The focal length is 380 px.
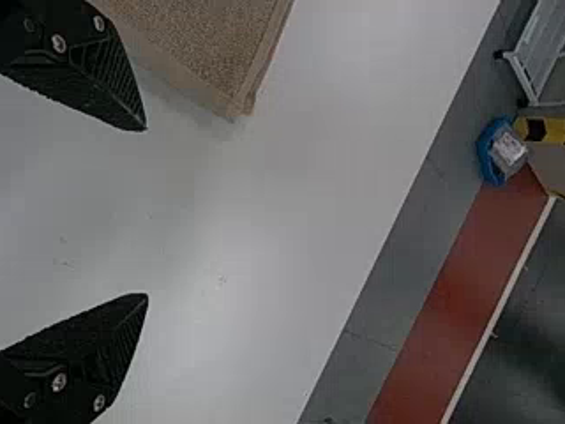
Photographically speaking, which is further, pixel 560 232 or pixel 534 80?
pixel 560 232

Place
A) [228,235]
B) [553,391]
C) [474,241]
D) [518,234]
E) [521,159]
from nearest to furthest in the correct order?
[228,235] < [521,159] < [474,241] < [518,234] < [553,391]

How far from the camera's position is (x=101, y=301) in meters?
0.254

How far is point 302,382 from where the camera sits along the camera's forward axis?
0.383 metres

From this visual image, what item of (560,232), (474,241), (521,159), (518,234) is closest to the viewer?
(521,159)

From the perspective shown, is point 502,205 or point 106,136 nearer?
point 106,136

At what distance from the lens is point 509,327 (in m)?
2.696

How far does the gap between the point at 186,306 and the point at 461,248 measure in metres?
2.051

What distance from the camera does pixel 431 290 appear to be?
77.99 inches

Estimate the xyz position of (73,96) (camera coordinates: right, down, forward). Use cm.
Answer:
(-7.9, -4.4, 14.5)

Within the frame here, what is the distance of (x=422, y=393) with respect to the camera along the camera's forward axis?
7.222 feet

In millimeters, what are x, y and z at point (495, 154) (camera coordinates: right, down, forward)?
(1044, -281, 1846)

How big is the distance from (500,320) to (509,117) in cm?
141.7

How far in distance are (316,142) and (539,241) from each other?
294.0 cm

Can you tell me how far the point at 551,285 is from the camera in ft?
9.830

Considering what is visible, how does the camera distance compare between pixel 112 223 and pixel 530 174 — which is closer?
pixel 112 223

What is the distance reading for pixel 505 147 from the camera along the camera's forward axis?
1.835 m

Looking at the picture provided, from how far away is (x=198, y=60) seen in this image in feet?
0.817

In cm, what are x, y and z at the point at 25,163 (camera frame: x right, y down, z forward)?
(-14.2, -2.7, 21.3)

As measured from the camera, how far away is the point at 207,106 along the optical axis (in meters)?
0.260

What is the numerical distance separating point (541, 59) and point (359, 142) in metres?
2.064

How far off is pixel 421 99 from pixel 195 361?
32.1 cm

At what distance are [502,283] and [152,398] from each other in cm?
267.0
